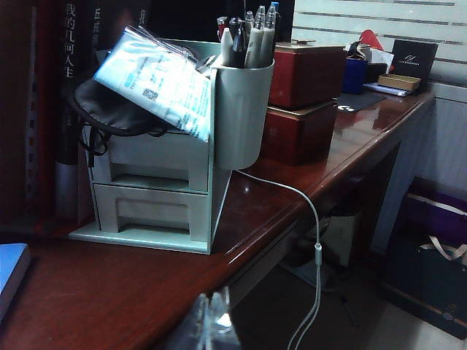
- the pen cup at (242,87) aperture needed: 2.0 inches
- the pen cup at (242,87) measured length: 3.8 inches
